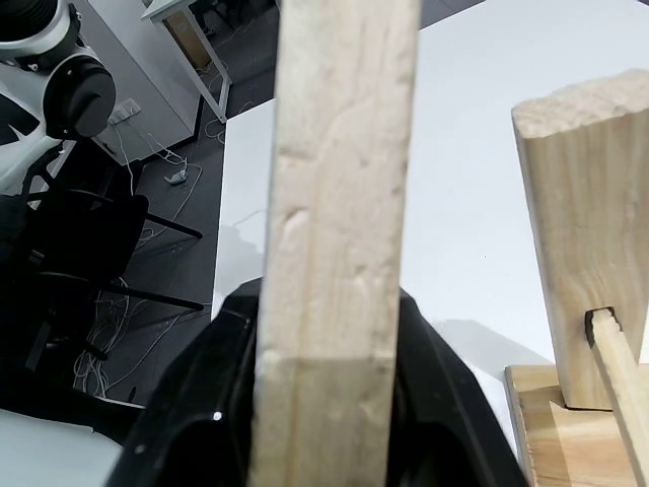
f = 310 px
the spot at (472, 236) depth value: 0.328 meters
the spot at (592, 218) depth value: 0.095 meters
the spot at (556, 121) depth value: 0.081 meters
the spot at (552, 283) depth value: 0.117 meters
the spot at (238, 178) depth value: 0.543 meters
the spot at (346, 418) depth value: 0.058 meters
